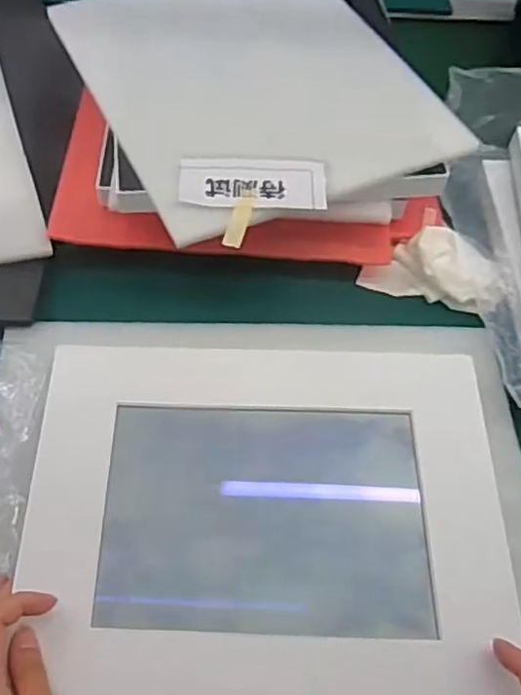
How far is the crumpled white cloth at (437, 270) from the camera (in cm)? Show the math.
Edge pixels: (362, 269), (500, 300)
Actual span ≈ 11.6 cm
Span in the image = sqrt((500 - 362)^2 + (300 - 269)^2) = 141 px
Focal length ≈ 650 px
Distance from the camera = focal length * actual span / span in the image = 650 * 11.6 / 141 = 53.5 cm
